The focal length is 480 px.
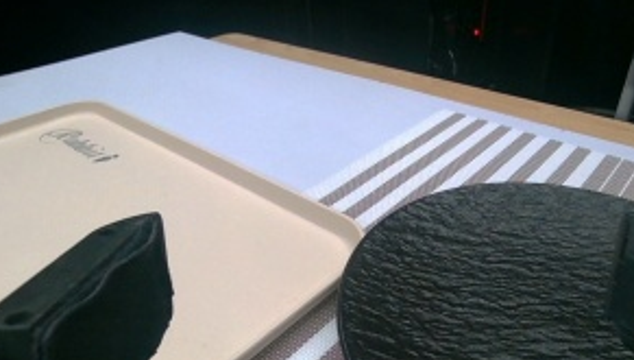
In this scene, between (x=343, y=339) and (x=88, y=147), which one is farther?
(x=88, y=147)

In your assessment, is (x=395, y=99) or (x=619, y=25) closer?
(x=395, y=99)

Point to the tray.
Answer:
(101, 201)

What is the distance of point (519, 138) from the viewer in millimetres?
395

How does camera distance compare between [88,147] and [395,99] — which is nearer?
[88,147]

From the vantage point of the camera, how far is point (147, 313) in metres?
0.079

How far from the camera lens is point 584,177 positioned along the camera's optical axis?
0.334m

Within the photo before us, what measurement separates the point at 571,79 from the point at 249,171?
1.693 m

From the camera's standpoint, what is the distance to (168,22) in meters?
0.994

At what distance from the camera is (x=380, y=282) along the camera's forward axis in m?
0.231

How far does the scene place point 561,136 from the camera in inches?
15.54

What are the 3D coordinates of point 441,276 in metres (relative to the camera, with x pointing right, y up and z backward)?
(0.065, -0.050, -0.242)

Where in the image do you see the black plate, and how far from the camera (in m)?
(515, 308), 0.222 m

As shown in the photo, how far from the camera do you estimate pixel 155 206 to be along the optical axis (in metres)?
0.332

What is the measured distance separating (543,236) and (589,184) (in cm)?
9.5

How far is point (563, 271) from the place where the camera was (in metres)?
0.240

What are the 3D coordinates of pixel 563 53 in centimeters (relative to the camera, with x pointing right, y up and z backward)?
(89.3, 45.8, -168.1)

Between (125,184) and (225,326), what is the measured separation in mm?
172

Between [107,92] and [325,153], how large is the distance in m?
0.296
